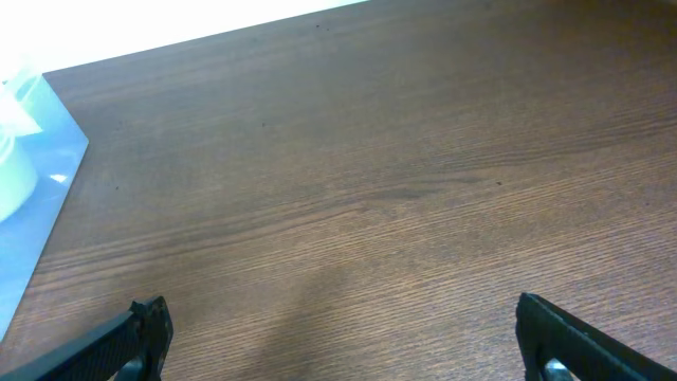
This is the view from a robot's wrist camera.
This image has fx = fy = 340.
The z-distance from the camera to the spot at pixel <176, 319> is 23.3 centimetres.
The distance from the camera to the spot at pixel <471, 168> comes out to 29.2 centimetres.
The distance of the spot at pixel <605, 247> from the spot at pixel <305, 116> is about 28.2 centimetres.
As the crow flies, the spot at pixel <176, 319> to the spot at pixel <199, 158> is 16.7 centimetres.
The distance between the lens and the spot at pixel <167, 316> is 9.8 centimetres.
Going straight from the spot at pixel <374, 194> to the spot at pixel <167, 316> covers 20.7 centimetres.
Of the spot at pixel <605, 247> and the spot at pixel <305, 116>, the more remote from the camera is the spot at pixel <305, 116>.
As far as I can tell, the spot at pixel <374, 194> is 28.6 centimetres from the camera.
